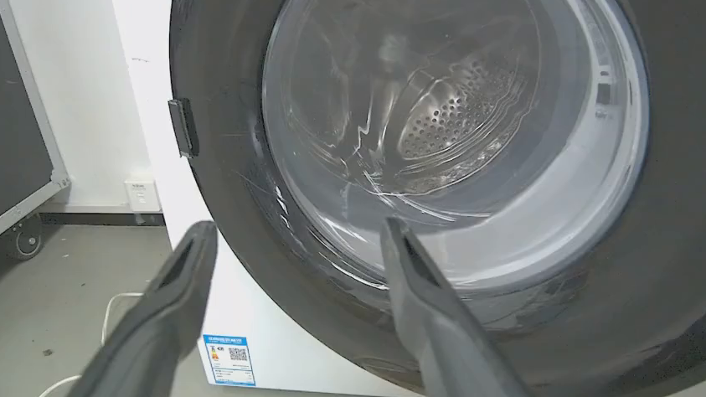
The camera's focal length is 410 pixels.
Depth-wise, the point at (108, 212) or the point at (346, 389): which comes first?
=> the point at (346, 389)
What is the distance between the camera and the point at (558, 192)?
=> about 465 mm
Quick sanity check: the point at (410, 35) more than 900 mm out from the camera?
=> no
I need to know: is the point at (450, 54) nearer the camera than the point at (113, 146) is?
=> yes
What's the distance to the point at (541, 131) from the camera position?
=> about 449 mm
